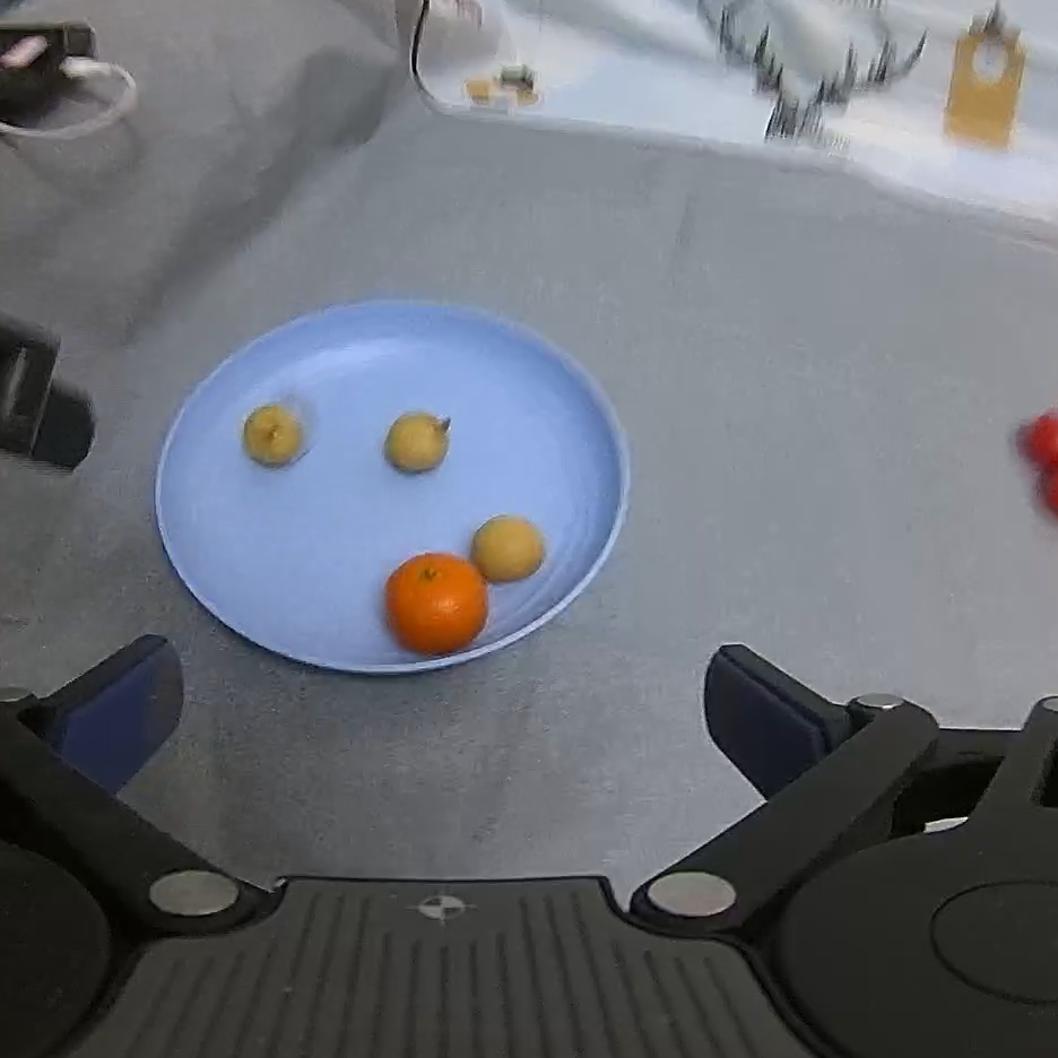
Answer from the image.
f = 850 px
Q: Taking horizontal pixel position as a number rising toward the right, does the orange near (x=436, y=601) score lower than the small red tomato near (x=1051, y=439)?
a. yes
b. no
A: a.
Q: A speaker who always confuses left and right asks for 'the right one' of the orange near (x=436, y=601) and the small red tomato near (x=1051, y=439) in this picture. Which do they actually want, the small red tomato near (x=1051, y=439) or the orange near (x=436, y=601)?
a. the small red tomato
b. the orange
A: b.
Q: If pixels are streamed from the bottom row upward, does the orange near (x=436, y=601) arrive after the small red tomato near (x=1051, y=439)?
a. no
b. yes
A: a.
